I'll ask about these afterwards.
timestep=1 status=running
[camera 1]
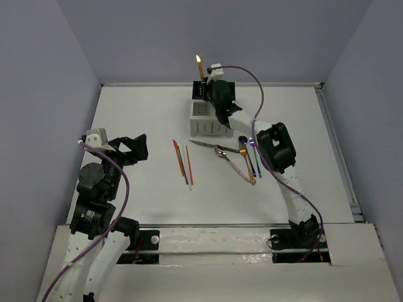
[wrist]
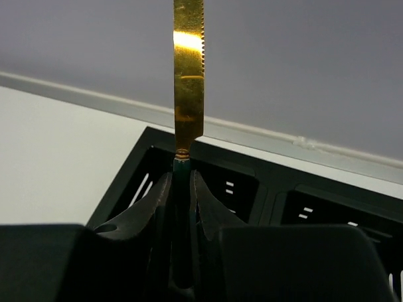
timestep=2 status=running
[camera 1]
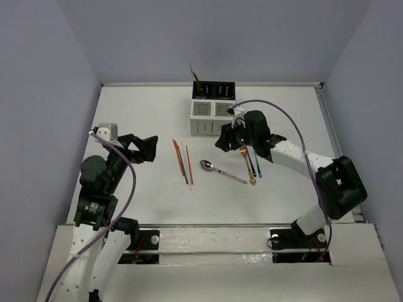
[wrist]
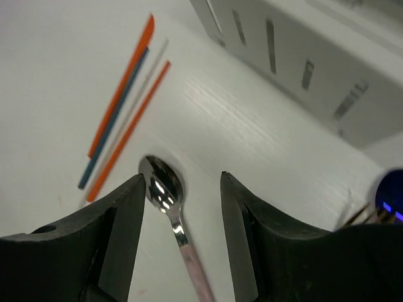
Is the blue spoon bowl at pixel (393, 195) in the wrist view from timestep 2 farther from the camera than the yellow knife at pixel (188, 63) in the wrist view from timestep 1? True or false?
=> true
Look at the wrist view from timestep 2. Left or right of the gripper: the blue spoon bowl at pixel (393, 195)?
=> right
